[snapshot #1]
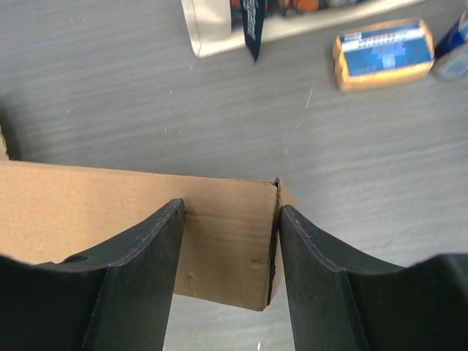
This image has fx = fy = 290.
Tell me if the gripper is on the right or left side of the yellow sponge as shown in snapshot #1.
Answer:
Left
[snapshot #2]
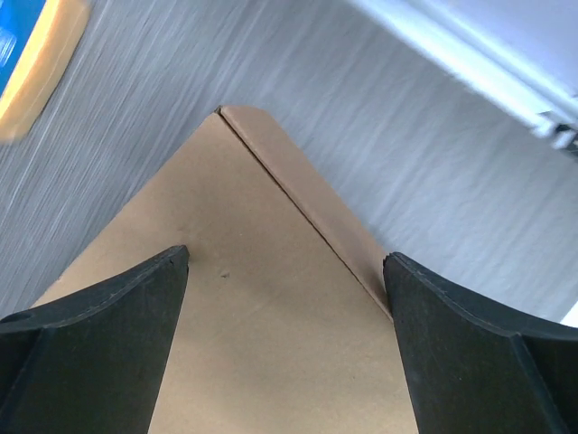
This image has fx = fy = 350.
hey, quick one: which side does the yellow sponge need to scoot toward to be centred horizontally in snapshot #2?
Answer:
Right
